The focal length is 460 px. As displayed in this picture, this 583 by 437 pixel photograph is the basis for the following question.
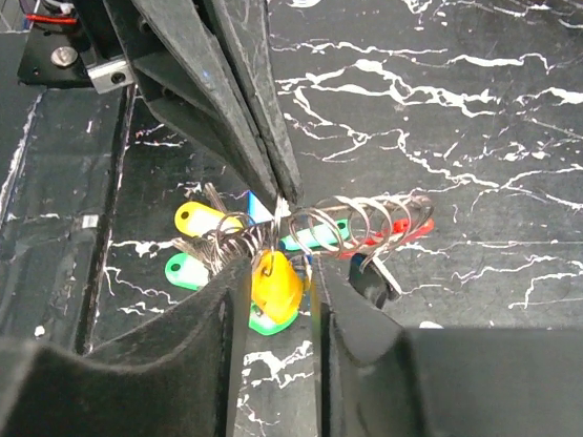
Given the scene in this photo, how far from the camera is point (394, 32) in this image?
0.381 m

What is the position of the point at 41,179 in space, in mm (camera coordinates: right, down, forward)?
(-175, -28, 321)

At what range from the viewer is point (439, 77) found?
36.1cm

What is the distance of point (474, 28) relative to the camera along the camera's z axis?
1.262ft

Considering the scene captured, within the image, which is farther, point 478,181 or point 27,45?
point 27,45

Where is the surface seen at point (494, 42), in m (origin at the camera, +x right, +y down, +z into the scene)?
(0.172, -0.149, 0.378)

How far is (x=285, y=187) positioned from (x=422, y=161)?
0.654ft

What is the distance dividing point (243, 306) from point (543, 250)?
24.6 cm

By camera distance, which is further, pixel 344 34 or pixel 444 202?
pixel 344 34

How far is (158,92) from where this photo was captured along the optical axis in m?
0.185

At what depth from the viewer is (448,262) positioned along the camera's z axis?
0.295m

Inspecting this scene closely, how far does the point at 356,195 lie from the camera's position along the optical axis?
316 mm

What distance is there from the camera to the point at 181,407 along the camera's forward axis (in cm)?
6.6

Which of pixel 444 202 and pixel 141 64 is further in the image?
pixel 444 202

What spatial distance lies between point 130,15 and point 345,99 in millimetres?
217

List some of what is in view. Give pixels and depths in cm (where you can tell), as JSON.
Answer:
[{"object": "green key", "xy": [184, 271], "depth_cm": 28.8}, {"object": "yellow key", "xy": [276, 284]}, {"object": "keyring", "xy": [368, 221]}, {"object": "blue key", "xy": [255, 206]}]

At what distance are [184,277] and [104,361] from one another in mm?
224

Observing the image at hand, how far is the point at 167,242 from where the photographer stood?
299 mm
